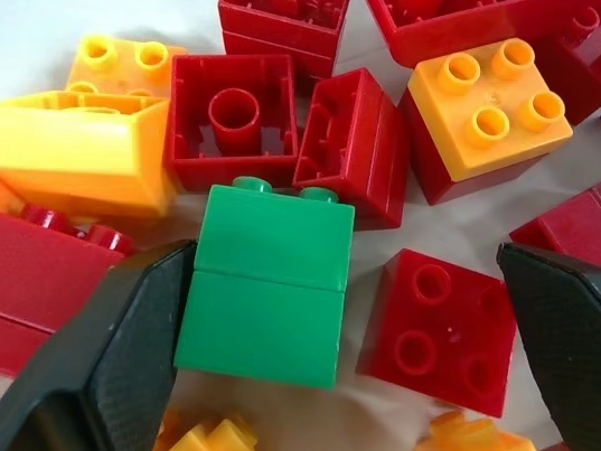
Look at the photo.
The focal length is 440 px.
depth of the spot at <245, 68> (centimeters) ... 11
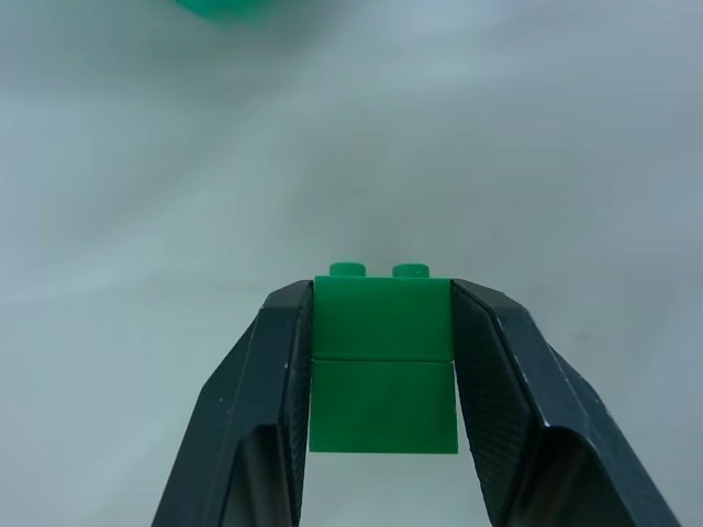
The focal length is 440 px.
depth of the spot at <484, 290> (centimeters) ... 9
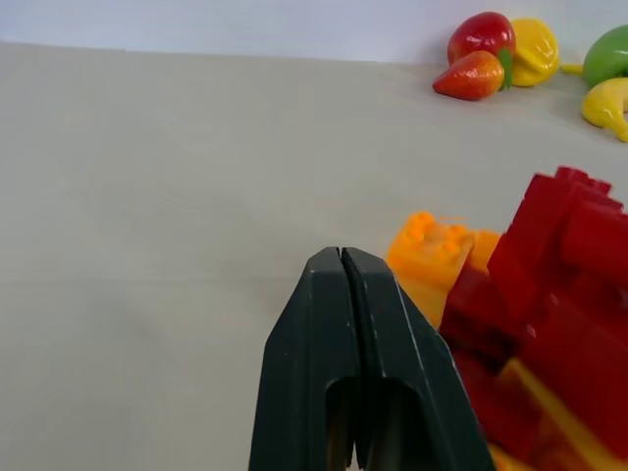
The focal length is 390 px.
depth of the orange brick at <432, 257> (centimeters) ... 16
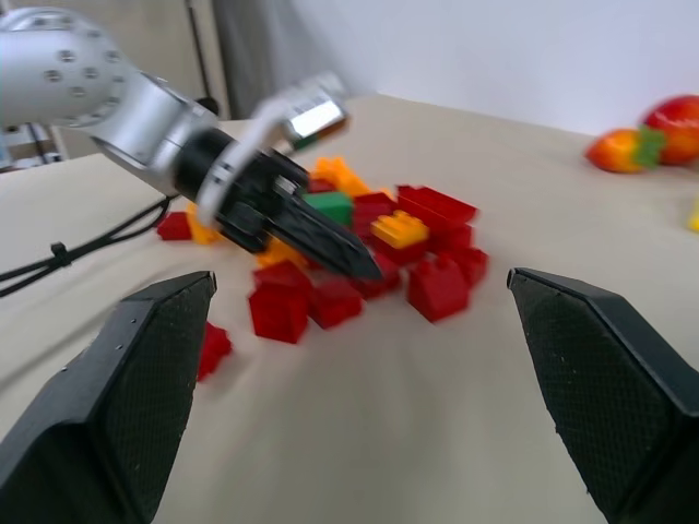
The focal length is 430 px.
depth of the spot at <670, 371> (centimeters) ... 6
